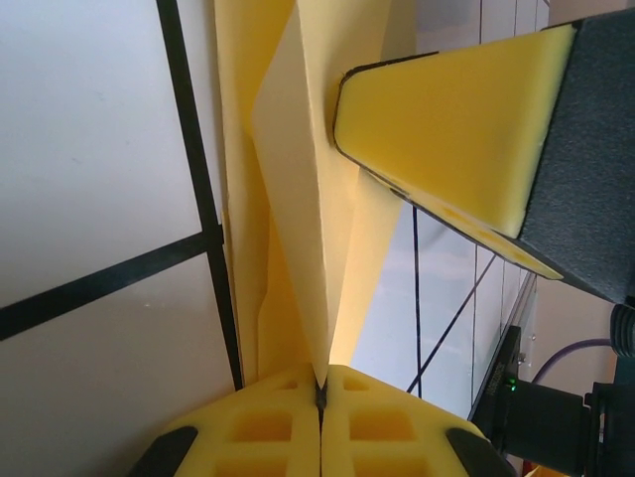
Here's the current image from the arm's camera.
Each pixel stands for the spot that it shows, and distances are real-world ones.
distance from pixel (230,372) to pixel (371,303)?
6.3 cm.
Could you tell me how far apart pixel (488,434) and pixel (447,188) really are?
31.2 cm.
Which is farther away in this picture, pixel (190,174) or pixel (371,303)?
Pixel (371,303).
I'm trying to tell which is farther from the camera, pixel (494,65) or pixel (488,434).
Pixel (488,434).
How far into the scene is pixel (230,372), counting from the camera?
8.2 cm.
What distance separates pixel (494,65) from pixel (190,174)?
5.5 cm.
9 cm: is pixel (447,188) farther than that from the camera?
No.
